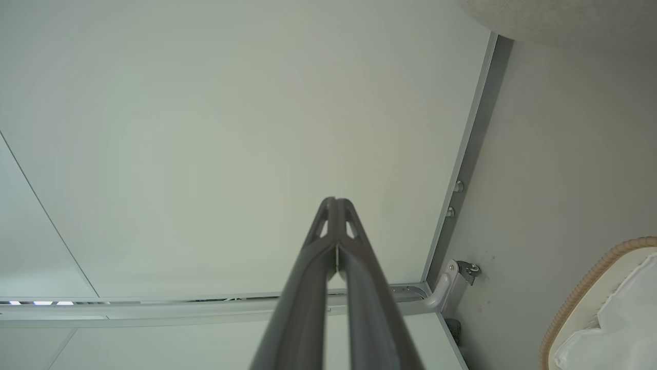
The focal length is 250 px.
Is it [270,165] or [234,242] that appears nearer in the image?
[270,165]

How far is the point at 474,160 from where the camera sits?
0.761 meters

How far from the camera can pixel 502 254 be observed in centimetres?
65.1

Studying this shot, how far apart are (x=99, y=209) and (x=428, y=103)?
3.063 feet

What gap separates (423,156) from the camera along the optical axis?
70.8cm

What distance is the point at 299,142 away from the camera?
0.658 m

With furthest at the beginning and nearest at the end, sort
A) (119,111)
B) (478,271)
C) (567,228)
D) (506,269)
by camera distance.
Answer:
1. (478,271)
2. (506,269)
3. (119,111)
4. (567,228)

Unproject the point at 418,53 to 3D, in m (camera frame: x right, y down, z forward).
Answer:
(0.210, -0.306, 0.580)

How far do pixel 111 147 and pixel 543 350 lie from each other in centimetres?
94.8

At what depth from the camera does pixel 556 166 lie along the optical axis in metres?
0.500

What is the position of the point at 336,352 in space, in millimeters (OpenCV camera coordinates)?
(24, 476, 710)

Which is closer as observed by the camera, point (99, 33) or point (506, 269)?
point (99, 33)

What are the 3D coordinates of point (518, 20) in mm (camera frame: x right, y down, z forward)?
(191, -166, 243)

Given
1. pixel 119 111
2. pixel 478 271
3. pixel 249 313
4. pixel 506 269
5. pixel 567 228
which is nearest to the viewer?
pixel 567 228

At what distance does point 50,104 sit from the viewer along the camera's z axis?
1.764ft

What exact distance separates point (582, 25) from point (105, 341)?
118.9cm

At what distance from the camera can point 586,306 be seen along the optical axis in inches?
12.49

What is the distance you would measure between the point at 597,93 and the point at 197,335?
1128 mm

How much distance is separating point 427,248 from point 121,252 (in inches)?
39.17

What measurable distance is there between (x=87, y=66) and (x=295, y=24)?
1.499 feet

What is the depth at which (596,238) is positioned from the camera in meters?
0.425

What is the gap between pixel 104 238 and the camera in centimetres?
72.7

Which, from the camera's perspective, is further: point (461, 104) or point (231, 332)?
point (231, 332)
